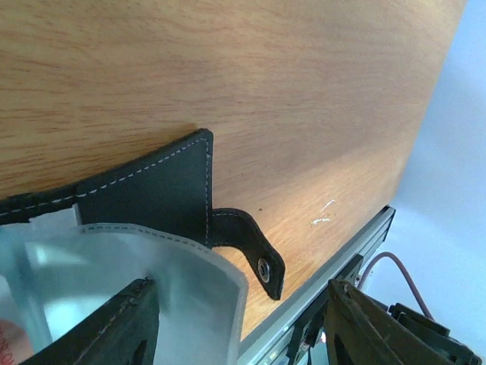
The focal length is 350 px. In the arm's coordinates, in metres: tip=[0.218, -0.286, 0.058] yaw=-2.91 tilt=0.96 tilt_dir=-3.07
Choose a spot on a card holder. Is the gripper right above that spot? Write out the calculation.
Card holder: pixel (160, 191)
Where the gripper would land: (141, 237)
Error right in the image: about 0.011 m
Error up in the image: about 0.013 m
Image right, in the arm's axes = (cos(yaw), sin(yaw)) = (cos(-2.91), sin(-2.91)) = (-0.973, -0.230)
Image up, in the arm's axes = (-sin(yaw), cos(yaw)) = (0.230, -0.973)
Move = error right * image right + error up * image up = 0.011 * (-0.973, -0.230) + 0.013 * (0.230, -0.973) = (-0.008, -0.015) m
New position = tip + move = (0.218, -0.286) + (-0.008, -0.015) = (0.210, -0.301) m
Length of the move = sqrt((-0.008)^2 + (-0.015)^2) = 0.017 m
Lined up (within 0.02 m)? 0.017 < 0.02, so yes
